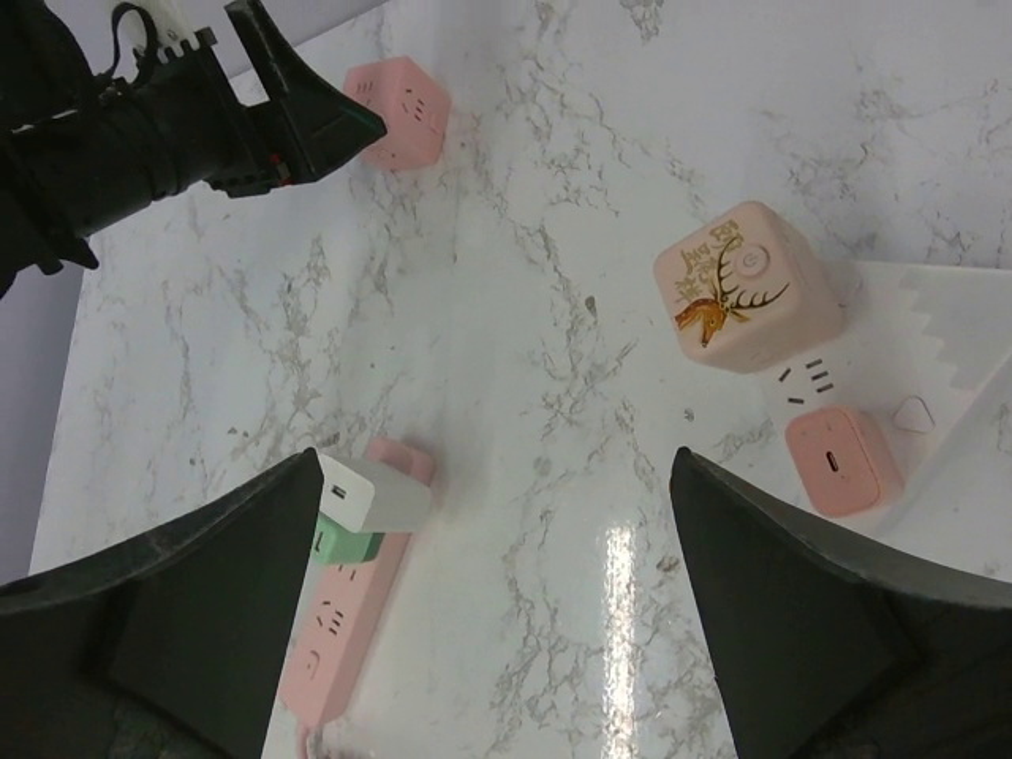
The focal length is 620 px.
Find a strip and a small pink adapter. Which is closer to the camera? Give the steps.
Strip: at (337, 622), depth: about 42.0 cm
Small pink adapter: at (842, 460), depth: about 24.0 cm
Compare the depths: 24.0 < 42.0
Answer: small pink adapter
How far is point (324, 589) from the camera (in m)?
0.432
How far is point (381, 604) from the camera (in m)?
0.432
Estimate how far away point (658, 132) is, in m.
0.394
